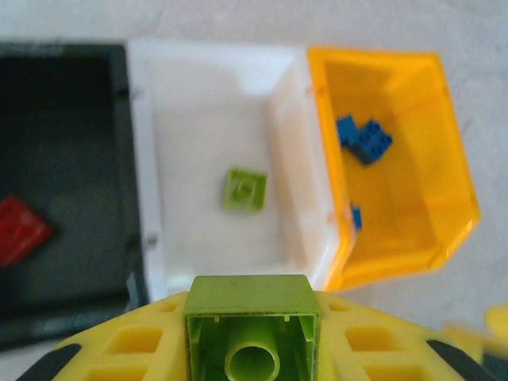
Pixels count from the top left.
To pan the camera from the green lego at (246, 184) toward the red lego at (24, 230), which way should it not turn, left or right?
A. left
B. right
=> B
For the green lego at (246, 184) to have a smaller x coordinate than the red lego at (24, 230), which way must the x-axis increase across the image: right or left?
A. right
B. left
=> B
